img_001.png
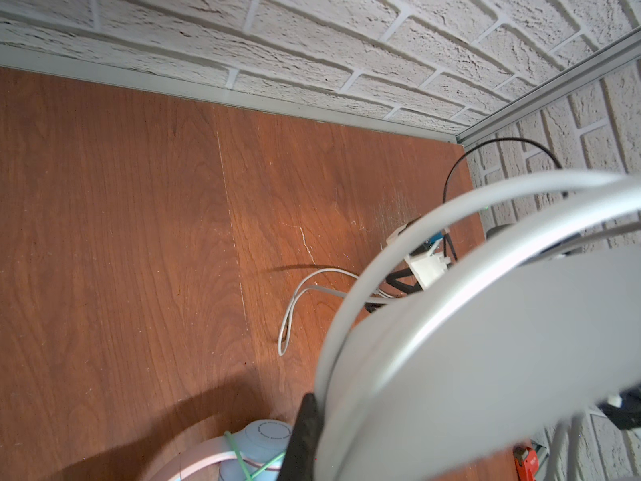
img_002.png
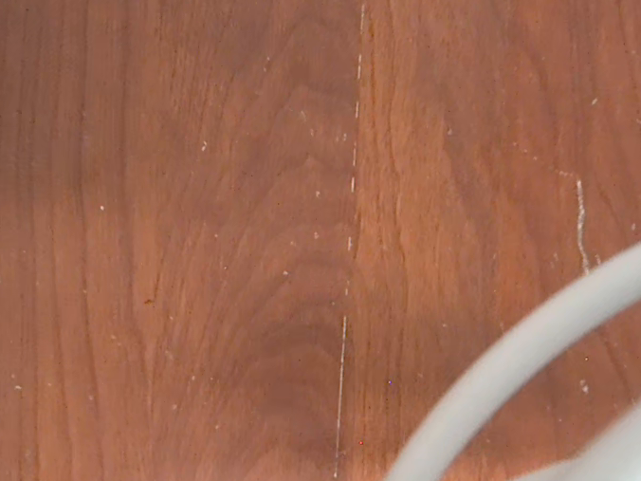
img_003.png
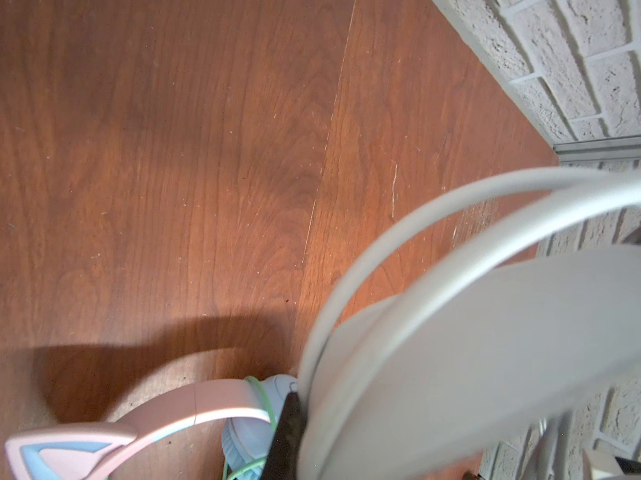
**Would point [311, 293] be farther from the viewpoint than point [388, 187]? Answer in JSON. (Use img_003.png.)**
{"answer": false}

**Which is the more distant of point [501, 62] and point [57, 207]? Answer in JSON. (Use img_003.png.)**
{"answer": "point [501, 62]"}

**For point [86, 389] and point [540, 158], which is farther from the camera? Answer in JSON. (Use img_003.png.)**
{"answer": "point [540, 158]"}

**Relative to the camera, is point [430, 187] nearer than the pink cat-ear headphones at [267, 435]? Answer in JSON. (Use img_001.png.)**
{"answer": false}

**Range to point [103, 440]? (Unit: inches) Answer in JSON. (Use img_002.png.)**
{"answer_in": 7.6}

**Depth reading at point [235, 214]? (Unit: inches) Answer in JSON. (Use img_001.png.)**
{"answer_in": 13.3}

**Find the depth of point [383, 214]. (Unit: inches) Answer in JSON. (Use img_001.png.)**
{"answer_in": 18.8}

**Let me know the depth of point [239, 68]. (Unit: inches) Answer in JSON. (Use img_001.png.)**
{"answer_in": 14.2}

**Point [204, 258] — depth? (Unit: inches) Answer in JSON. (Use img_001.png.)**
{"answer_in": 12.1}

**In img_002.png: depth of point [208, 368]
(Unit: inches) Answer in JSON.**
{"answer_in": 8.1}

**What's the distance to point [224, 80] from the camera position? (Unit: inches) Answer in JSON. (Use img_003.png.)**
{"answer_in": 7.1}

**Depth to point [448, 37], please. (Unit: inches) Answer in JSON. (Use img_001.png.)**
{"answer_in": 15.3}

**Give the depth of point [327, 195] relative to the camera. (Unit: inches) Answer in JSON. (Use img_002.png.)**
{"answer_in": 8.9}

